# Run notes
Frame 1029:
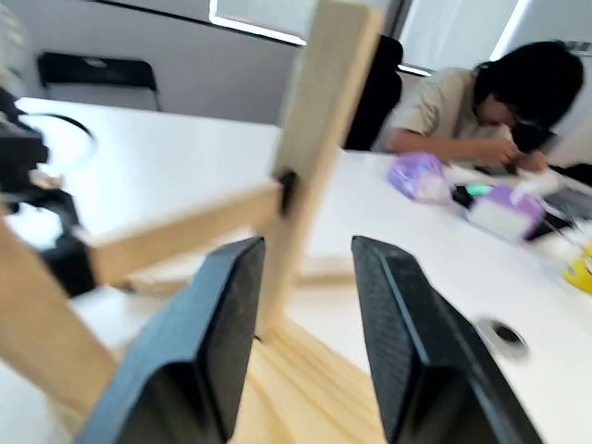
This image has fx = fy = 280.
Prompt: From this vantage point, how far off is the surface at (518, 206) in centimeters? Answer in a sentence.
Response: That's 48.3 cm.

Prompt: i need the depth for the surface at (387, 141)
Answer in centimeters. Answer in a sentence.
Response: I'd estimate 89.0 cm.

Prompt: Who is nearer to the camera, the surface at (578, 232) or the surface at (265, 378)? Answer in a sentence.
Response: I'd say the surface at (265, 378).

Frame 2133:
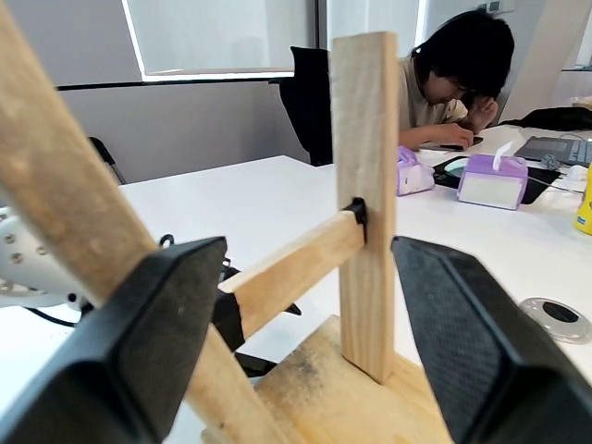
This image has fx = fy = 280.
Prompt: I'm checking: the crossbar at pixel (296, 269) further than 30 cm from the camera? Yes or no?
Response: no

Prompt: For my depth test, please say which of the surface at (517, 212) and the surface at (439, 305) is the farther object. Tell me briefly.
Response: Looks like the surface at (517, 212).

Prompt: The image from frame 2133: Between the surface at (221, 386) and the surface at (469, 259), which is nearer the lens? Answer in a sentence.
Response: It looks like the surface at (469, 259) is nearer.

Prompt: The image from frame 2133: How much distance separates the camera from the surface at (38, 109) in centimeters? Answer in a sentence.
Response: I'd say 6.4 cm.

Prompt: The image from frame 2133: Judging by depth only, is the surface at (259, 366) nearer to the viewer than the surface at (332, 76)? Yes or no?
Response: no

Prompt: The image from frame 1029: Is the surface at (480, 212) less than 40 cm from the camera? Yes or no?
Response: no

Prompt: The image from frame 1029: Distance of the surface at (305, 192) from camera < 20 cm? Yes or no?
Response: yes

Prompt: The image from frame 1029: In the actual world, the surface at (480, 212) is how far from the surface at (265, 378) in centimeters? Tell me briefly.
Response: Roughly 49.5 cm in a straight line.

